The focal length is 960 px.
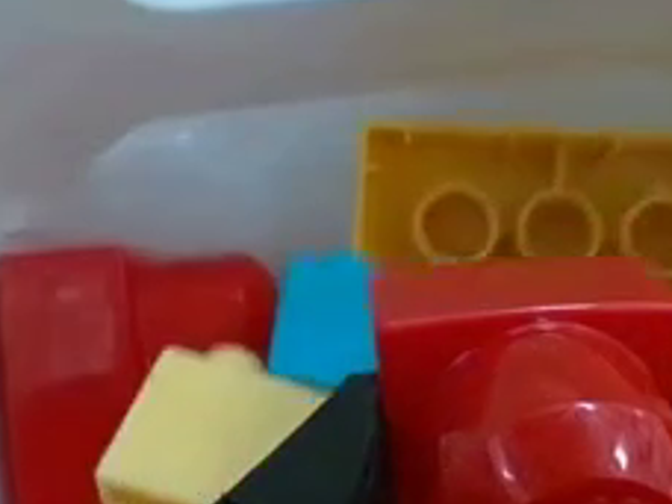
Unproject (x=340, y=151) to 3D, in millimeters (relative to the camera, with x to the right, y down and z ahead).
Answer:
(1, -18, 176)

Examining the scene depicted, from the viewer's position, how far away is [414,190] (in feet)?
0.473

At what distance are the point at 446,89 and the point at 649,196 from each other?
47 millimetres

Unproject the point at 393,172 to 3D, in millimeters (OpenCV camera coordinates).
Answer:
(9, -12, 145)

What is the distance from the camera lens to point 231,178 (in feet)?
0.584

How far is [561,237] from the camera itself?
143 mm

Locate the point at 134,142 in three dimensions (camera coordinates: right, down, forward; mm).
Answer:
(-36, -20, 179)

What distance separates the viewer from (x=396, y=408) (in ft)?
0.303

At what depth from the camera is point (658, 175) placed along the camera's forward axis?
141mm

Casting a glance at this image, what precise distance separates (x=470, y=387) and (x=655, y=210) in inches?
2.68

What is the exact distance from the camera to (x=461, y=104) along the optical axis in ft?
0.564

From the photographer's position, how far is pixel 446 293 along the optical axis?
0.319ft

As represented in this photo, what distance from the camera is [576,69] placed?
16.5cm

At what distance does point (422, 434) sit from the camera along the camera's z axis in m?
0.090
